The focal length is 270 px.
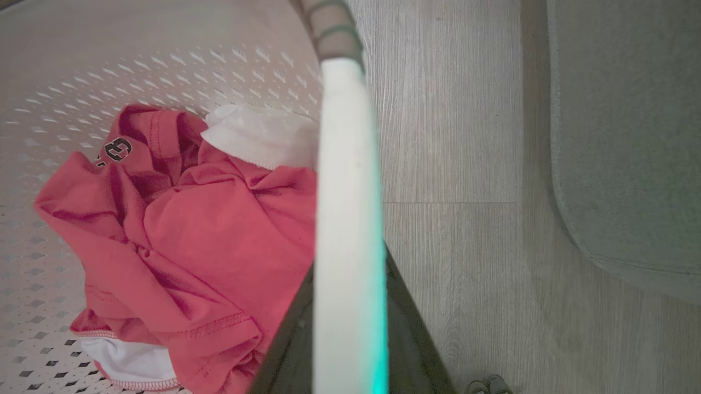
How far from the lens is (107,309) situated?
0.15 m

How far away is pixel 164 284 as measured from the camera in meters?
0.16

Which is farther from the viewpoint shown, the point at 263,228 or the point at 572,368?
the point at 572,368

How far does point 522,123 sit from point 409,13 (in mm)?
234

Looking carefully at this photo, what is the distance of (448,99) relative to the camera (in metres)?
0.39

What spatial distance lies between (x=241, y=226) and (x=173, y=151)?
86 mm

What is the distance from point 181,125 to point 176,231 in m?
0.08

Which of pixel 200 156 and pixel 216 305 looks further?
pixel 200 156

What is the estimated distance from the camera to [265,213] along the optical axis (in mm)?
168

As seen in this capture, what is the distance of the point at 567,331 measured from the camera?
0.35 meters

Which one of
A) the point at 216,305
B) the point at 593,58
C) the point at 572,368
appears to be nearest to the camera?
the point at 216,305

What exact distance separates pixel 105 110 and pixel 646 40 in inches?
13.60

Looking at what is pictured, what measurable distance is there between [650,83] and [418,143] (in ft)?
0.86

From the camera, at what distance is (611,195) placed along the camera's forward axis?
0.578ft

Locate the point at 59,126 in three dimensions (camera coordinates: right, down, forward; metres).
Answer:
(-0.207, -0.049, 0.184)

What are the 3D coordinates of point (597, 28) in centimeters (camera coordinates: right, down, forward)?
(16.6, -11.2, 17.1)

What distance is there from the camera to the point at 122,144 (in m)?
0.19

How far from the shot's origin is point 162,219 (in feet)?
0.54

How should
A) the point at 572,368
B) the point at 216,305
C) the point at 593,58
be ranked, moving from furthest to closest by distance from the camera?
the point at 572,368
the point at 593,58
the point at 216,305

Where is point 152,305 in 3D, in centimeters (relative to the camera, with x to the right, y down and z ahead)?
(-10.5, 5.9, 14.0)

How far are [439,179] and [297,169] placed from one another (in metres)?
0.26

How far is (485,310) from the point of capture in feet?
1.18

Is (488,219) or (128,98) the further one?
(488,219)
